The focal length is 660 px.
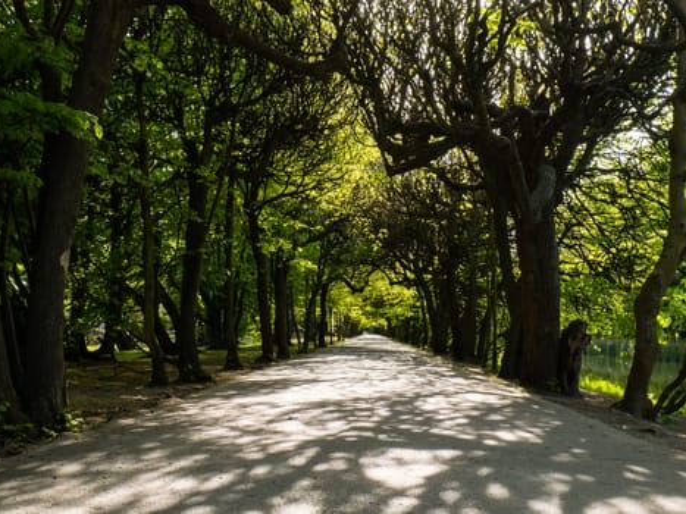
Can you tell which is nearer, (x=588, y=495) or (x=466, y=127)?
(x=588, y=495)

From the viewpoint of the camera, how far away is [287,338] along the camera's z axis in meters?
29.2

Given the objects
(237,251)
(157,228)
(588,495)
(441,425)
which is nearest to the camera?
(588,495)

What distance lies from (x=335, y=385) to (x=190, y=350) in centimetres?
395

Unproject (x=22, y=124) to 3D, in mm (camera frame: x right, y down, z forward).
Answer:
(-3845, -1597, 8011)

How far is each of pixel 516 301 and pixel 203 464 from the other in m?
12.2

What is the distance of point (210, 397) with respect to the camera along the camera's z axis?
1254 cm

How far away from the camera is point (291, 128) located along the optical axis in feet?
63.8

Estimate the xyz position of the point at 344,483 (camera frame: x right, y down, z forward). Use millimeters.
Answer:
(13, 1827, 5325)

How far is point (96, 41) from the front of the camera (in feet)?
29.0

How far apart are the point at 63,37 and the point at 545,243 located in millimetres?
10275

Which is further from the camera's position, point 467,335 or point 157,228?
point 467,335

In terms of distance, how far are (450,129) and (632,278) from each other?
7.55 meters

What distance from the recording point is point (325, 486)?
17.2ft

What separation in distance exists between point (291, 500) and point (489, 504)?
1.43m

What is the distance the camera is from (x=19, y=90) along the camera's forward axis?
9.32 meters

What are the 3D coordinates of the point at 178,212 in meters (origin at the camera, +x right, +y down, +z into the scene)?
(-4.09, -1.11, 16.52)

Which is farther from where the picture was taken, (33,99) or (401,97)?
(401,97)

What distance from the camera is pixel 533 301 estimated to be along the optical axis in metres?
14.7

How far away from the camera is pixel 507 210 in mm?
16589

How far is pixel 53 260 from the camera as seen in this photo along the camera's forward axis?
28.3 feet

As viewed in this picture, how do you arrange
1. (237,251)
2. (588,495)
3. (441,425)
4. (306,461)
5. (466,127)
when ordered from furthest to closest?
(237,251) → (466,127) → (441,425) → (306,461) → (588,495)

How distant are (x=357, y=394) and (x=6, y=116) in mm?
7854
